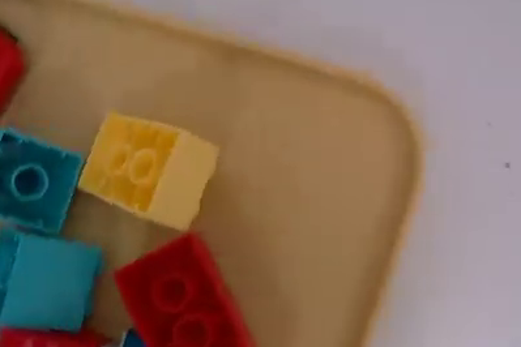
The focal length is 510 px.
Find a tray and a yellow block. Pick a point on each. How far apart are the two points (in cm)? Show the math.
Tray: pixel (308, 196), depth ~ 19.6 cm
Yellow block: pixel (149, 167), depth ~ 18.3 cm
Difference across the image ~ 5.9 cm
Depth difference = 19.6 - 18.3 = 1.3 cm
Straight-line distance = sqrt(difference across the image**2 + depth difference**2) = sqrt(5.9**2 + 1.3**2) = 6.0 cm
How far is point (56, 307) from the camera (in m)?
0.182
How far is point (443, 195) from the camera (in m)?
0.193
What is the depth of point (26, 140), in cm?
18.5
